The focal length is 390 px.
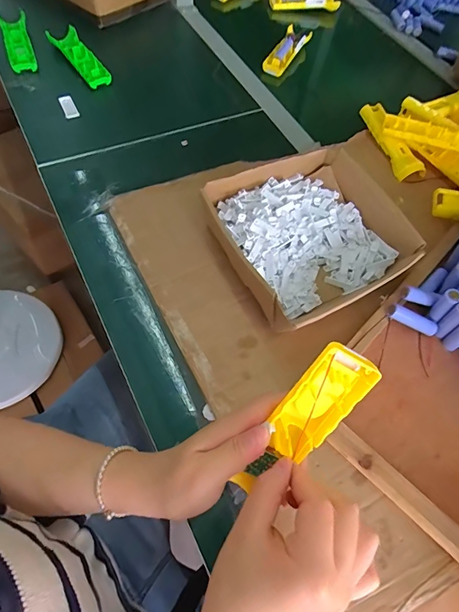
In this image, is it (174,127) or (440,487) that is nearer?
(440,487)

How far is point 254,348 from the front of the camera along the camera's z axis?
47.1 cm

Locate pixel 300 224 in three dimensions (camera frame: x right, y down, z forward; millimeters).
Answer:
(96, -109, 530)

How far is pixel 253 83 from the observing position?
0.737 metres

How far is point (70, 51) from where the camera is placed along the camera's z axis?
2.329 feet

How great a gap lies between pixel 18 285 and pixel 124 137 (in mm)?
852

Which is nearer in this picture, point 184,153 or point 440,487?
point 440,487

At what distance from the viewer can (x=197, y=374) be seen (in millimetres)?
451

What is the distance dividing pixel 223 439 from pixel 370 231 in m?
0.382

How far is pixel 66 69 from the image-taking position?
0.716 metres

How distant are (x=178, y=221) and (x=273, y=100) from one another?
32.5 cm

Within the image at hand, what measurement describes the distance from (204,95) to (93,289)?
425mm

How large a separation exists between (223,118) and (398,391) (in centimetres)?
52.5

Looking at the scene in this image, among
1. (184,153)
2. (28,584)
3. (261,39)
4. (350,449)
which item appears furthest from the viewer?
(261,39)

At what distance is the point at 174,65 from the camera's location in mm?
749

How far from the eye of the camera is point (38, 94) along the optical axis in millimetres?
663

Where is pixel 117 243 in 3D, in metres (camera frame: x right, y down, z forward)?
(-0.153, -0.086, 0.538)

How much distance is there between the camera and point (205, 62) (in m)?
0.761

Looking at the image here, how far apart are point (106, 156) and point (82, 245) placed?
0.170 meters

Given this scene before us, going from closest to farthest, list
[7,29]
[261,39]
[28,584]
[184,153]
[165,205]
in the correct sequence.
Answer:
[28,584] < [165,205] < [184,153] < [7,29] < [261,39]

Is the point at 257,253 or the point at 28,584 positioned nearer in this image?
the point at 28,584

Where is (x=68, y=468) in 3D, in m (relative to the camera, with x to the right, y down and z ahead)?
(-0.133, 0.135, 0.327)

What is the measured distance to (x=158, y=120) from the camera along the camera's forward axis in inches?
25.64
